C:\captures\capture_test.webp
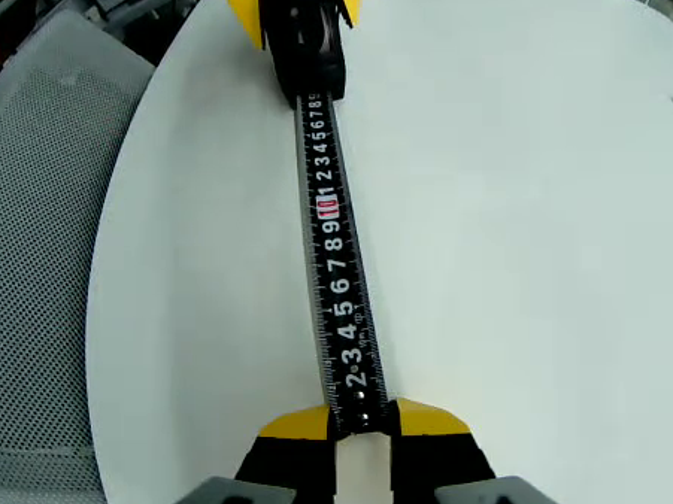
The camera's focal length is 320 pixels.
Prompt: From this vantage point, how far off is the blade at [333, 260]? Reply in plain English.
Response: The estimated depth of the blade at [333, 260] from the camera is 5.4 inches.

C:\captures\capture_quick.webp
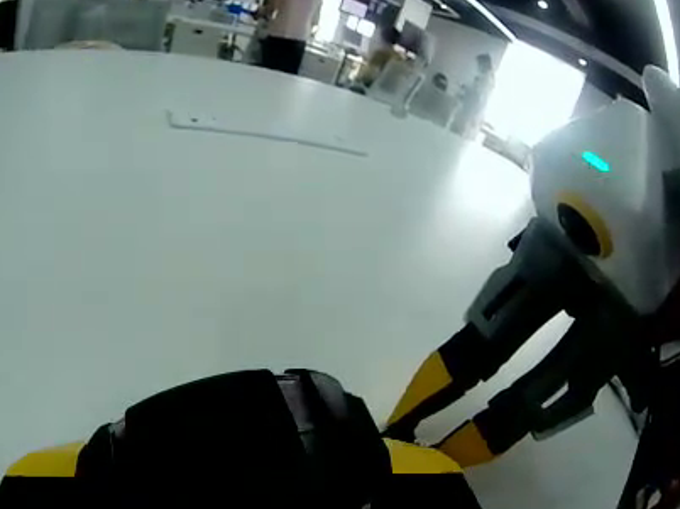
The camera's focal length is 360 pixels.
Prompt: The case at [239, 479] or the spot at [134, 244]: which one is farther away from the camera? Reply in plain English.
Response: As for the case at [239, 479] and the spot at [134, 244], the farther away is the spot at [134, 244].

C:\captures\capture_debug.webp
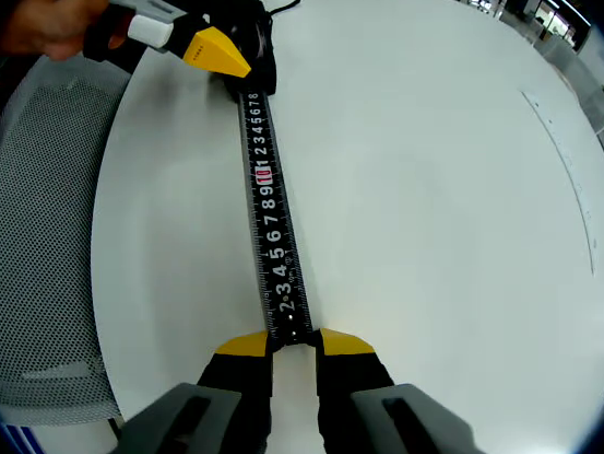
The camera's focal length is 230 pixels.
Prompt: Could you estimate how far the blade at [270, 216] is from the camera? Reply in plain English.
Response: Judging by eye, the blade at [270, 216] is 5.2 inches from the camera.

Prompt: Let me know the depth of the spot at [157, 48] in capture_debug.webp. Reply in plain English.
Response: The camera is separated from the spot at [157, 48] in capture_debug.webp by 4.3 inches.

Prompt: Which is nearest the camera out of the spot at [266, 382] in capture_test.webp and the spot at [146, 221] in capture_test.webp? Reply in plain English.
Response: Between the spot at [266, 382] in capture_test.webp and the spot at [146, 221] in capture_test.webp, the one closer to the camera is the spot at [266, 382] in capture_test.webp.

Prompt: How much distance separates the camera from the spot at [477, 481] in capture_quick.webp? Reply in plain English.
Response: Measured from the camera, the spot at [477, 481] in capture_quick.webp is 6.9 inches away.

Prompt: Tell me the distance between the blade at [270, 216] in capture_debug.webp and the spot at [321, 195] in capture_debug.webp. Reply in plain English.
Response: Taking depth into account, the blade at [270, 216] in capture_debug.webp and the spot at [321, 195] in capture_debug.webp are 1.5 inches apart.

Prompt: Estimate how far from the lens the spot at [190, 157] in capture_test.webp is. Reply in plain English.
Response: The distance from the camera to the spot at [190, 157] in capture_test.webp is 7.9 inches.

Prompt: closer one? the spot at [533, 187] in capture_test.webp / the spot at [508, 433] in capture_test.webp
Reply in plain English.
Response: Out of the spot at [533, 187] in capture_test.webp and the spot at [508, 433] in capture_test.webp, closest to the camera is the spot at [508, 433] in capture_test.webp.

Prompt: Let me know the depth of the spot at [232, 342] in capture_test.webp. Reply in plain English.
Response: The estimated depth of the spot at [232, 342] in capture_test.webp from the camera is 5.8 inches.

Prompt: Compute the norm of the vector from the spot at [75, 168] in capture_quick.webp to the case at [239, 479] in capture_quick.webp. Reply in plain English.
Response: Measured in 3D, the distance from the spot at [75, 168] in capture_quick.webp to the case at [239, 479] in capture_quick.webp is 11.6 inches.

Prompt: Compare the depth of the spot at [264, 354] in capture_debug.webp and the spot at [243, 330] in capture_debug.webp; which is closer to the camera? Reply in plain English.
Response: Between the spot at [264, 354] in capture_debug.webp and the spot at [243, 330] in capture_debug.webp, the one more in the foreground is the spot at [264, 354] in capture_debug.webp.

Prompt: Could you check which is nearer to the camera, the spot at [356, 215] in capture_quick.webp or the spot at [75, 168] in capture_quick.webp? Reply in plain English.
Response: Of the spot at [356, 215] in capture_quick.webp and the spot at [75, 168] in capture_quick.webp, the camera is closer to the spot at [75, 168] in capture_quick.webp.

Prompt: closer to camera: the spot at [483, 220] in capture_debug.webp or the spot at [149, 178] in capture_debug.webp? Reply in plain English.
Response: Comparing how far the spot at [483, 220] in capture_debug.webp and the spot at [149, 178] in capture_debug.webp are from the camera, the nearer is the spot at [483, 220] in capture_debug.webp.

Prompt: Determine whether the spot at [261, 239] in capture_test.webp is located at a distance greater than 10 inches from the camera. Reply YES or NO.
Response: NO.

